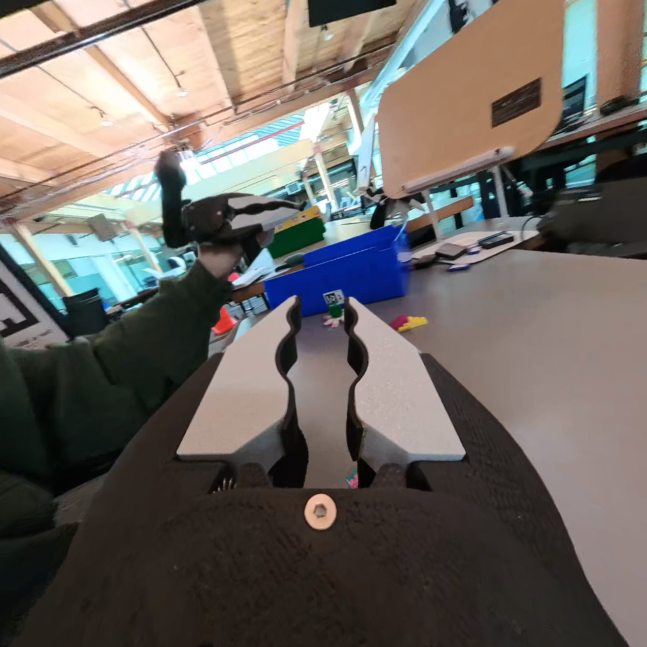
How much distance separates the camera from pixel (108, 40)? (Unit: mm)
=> About 3101 millimeters from the camera.
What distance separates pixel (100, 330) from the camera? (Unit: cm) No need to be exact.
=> The depth is 244 centimeters.
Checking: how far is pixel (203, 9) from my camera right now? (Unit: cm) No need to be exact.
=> 321 centimeters, roughly.
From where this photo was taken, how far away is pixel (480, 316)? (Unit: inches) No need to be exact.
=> I'd say 14 inches.
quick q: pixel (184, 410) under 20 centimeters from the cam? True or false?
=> true
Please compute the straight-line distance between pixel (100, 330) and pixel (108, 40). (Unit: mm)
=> They're about 3386 millimeters apart.
